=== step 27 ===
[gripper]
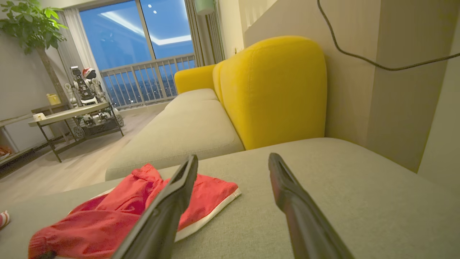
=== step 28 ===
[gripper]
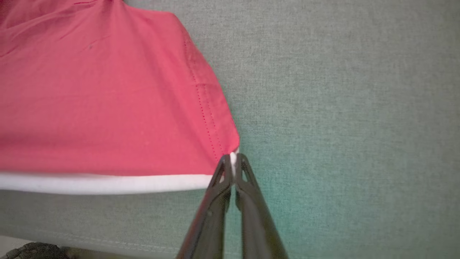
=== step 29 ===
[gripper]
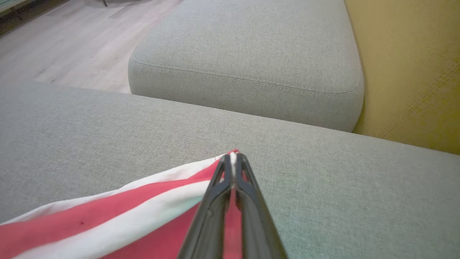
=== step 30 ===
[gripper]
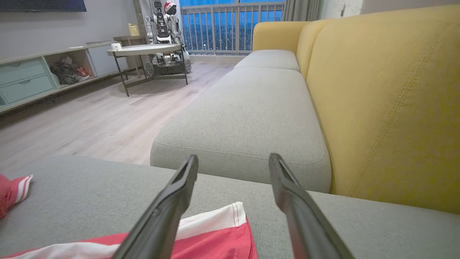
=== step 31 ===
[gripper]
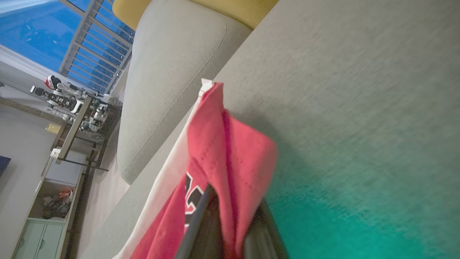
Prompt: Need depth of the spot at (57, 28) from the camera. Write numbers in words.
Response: two thousand three hundred fifty-eight millimetres

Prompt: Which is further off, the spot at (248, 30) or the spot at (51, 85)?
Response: the spot at (51, 85)

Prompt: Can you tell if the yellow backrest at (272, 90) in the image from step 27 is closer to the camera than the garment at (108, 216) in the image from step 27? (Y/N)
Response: N

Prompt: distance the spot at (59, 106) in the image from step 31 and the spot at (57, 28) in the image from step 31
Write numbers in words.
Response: one thousand two hundred seventy-five millimetres

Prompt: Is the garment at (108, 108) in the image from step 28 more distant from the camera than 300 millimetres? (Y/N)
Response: N

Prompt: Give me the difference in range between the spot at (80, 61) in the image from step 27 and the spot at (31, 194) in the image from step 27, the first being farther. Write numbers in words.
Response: one thousand six hundred eighty-seven millimetres

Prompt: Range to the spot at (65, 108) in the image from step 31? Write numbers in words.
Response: two thousand thirty-four millimetres

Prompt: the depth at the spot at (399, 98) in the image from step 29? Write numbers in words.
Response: two hundred sixty millimetres

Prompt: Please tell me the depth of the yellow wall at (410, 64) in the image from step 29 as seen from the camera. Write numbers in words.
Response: two hundred forty millimetres

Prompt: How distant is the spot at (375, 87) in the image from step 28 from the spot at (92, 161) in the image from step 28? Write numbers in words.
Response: two hundred seventy-nine millimetres

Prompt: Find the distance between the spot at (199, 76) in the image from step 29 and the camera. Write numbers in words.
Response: three hundred seventy-four millimetres

